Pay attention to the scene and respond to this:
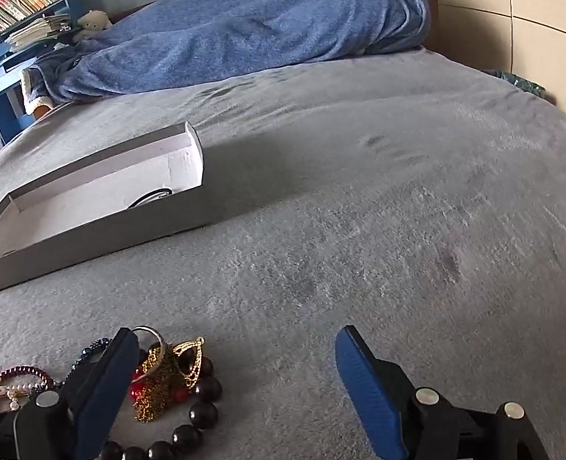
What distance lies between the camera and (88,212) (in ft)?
1.061

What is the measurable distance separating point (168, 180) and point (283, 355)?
250mm

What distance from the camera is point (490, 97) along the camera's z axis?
476 millimetres

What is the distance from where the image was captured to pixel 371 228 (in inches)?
9.63

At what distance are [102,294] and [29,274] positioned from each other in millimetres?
101

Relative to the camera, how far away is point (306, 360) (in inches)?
6.46

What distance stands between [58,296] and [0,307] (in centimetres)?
8.0

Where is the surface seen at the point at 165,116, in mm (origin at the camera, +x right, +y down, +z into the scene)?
(-218, -221, 570)

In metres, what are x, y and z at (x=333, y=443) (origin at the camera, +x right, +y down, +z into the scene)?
(0.027, 0.095, 0.124)

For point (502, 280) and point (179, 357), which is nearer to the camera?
point (179, 357)

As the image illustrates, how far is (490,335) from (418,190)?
0.155 metres

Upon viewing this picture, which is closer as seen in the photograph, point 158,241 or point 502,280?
point 502,280

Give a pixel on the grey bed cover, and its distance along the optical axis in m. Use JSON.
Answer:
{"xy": [397, 232], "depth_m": 0.237}

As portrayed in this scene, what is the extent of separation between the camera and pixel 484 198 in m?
0.258

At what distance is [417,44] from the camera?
85.7cm

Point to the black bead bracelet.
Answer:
(180,428)

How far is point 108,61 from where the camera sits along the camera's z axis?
2.867ft

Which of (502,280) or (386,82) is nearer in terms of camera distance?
(502,280)

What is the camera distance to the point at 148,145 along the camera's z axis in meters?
0.394
